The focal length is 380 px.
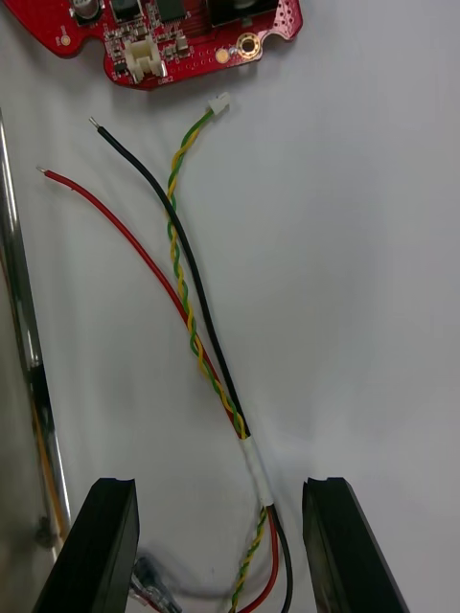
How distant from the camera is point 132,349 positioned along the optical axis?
0.12m

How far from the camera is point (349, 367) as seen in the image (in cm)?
11.4

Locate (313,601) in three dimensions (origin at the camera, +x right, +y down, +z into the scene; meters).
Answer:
(0.033, 0.105, 0.133)

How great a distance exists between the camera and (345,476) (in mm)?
122

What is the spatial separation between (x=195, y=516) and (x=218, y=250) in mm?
92

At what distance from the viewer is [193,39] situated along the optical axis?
9.5cm

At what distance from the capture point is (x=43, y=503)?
0.416 feet

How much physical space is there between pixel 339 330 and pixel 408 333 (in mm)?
20

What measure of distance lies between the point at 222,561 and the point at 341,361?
84 mm

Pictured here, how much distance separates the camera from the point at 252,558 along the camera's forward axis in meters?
0.13

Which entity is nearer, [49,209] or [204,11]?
[204,11]

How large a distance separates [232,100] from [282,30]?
0.02 meters

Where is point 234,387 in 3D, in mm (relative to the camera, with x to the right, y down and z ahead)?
(4, 26, 119)

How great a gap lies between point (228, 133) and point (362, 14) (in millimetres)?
44

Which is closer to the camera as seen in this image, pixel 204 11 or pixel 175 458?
pixel 204 11

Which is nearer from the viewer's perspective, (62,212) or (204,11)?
(204,11)

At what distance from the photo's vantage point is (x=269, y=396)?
0.12 metres

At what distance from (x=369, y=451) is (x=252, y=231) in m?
0.08

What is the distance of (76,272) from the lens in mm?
118

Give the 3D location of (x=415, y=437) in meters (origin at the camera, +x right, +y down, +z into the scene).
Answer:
(0.060, 0.041, 0.117)

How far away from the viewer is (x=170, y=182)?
10.9 cm
